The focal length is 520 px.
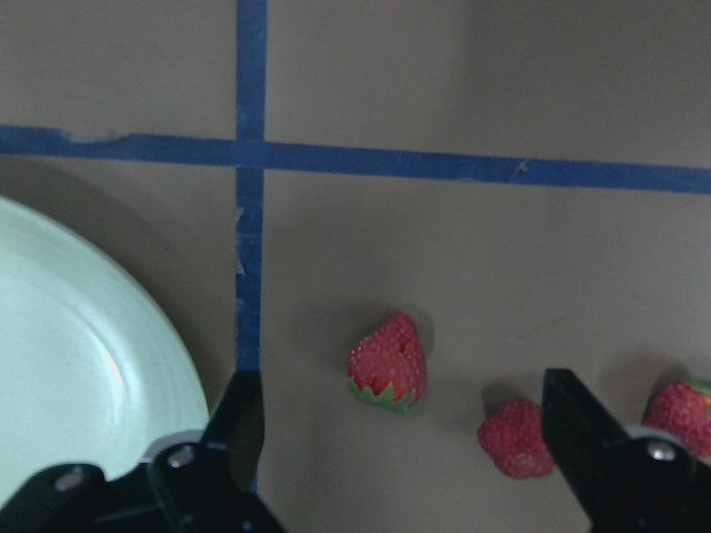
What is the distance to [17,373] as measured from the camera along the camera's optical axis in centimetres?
20.1

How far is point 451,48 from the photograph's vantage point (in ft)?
0.58

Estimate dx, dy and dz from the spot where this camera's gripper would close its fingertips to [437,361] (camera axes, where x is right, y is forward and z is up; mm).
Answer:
(19, 61, -2)

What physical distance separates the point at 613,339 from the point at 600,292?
0.02m

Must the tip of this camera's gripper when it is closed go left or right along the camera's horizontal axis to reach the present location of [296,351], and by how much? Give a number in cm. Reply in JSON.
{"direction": "left", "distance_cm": 4.0}

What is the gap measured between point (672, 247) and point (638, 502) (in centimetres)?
15.4

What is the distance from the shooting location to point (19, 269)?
183 mm

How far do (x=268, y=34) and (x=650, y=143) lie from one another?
0.472 feet

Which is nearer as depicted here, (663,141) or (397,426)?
(663,141)

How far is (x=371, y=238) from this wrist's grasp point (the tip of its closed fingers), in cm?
6.3

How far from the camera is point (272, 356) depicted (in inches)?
8.38

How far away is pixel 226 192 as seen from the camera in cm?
18.8

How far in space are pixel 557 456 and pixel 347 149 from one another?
0.390 ft

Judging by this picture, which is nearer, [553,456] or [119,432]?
[553,456]

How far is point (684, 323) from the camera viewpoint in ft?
0.73

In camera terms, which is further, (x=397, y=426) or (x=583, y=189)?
(x=397, y=426)

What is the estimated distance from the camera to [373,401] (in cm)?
19.3

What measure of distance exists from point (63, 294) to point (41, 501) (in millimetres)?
116

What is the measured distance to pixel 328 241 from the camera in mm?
198

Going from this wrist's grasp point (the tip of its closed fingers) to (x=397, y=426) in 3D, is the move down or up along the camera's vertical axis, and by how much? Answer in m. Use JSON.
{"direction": "down", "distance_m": 0.033}

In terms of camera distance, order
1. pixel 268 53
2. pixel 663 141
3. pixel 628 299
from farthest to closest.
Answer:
pixel 628 299 > pixel 663 141 > pixel 268 53

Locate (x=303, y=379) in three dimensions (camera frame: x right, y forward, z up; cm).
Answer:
(-2.6, 21.8, -4.8)

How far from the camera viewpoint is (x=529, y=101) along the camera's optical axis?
0.607 ft

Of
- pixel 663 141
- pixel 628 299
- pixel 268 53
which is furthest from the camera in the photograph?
pixel 628 299

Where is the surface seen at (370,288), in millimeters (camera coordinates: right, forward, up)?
(2, 206, -9)

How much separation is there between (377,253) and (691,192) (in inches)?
4.92

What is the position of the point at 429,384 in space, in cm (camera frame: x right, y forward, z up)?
(2.8, 22.4, -5.2)
